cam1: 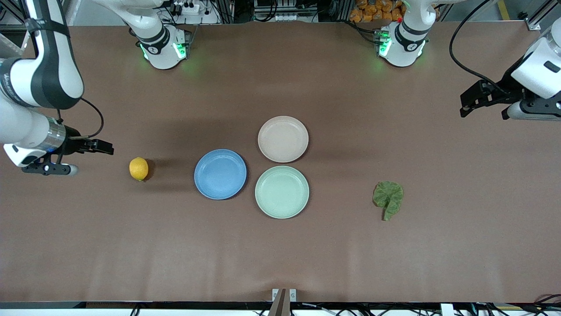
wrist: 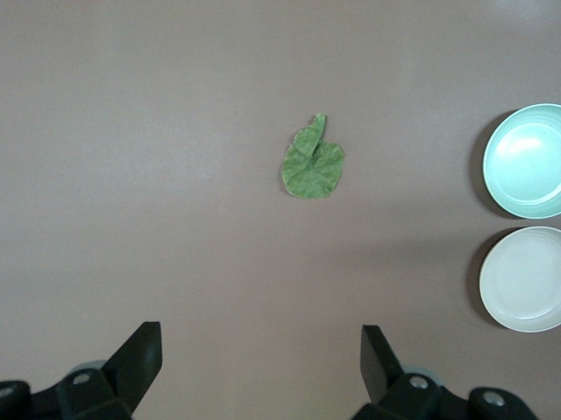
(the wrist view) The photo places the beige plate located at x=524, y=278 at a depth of 627 millimeters.
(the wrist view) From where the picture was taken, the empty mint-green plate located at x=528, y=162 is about 600 millimeters away.
